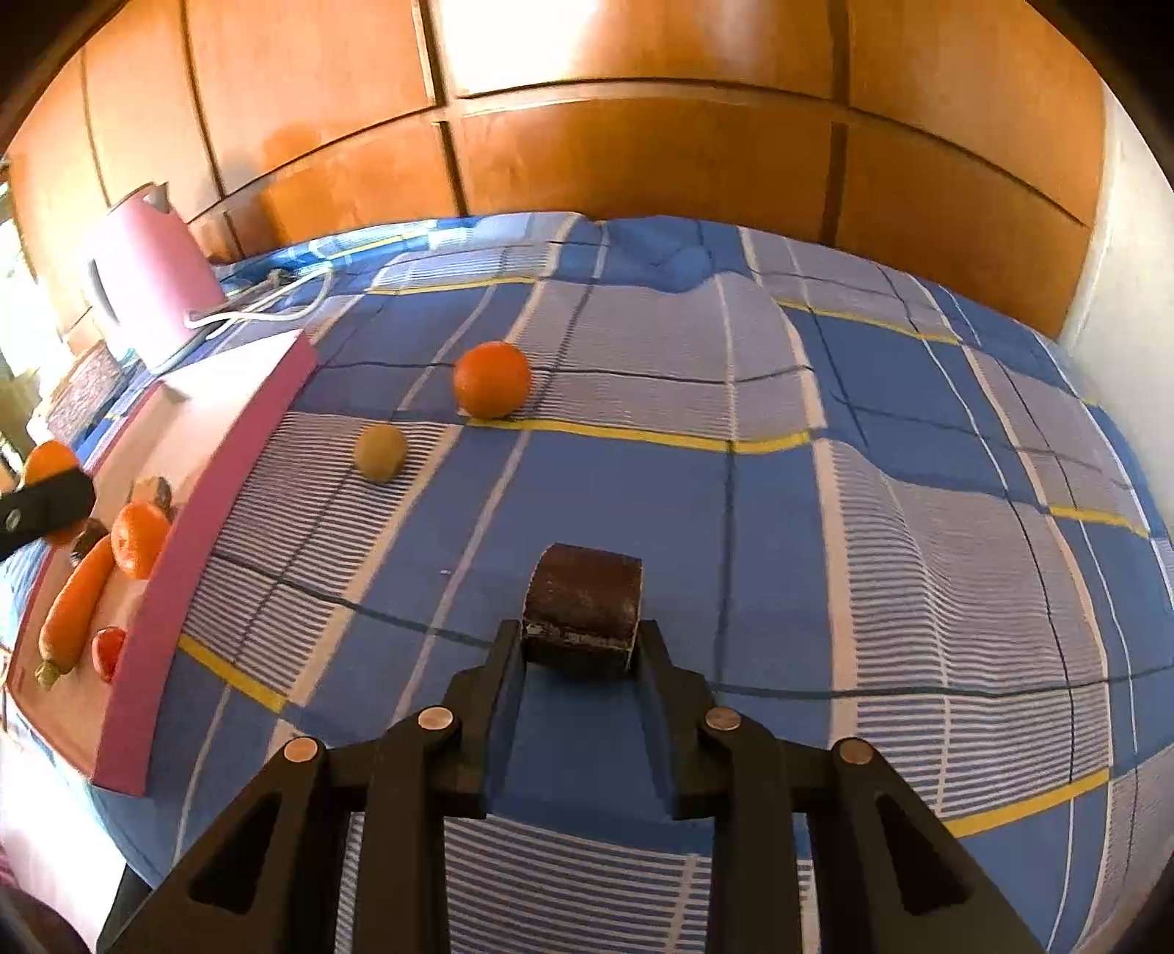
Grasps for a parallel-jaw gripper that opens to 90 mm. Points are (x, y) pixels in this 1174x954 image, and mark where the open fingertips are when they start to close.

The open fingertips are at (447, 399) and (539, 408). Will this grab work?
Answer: Yes

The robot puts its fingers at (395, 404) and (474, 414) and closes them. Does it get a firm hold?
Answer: No

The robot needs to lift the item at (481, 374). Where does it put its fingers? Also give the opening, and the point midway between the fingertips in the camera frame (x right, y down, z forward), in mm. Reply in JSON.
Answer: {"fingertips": [[431, 393], [572, 398]], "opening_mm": 76, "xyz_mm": [-39, -58, 214]}

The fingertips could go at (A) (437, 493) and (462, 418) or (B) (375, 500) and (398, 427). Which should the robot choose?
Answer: B

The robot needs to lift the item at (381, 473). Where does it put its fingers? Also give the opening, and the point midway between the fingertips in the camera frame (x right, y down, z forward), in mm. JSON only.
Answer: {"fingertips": [[342, 485], [430, 437]], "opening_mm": 47, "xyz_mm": [-88, -24, 194]}

